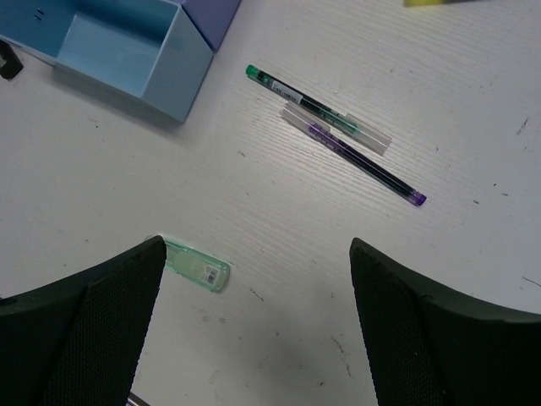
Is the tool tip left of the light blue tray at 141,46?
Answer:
no
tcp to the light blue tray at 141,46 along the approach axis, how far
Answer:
24.0 cm
